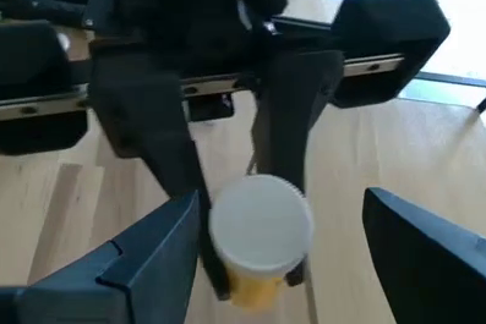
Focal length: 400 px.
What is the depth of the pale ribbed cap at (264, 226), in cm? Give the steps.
True span ≈ 2.7 cm
Opposite edges: (209, 226), (312, 226)
Span in the image = 312 - 209 = 103 px
Distance = focal length * true span / span in the image = 400 * 2.7 / 103 = 10.5 cm
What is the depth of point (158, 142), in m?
0.140
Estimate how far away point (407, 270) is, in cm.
8.3
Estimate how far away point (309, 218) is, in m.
0.105
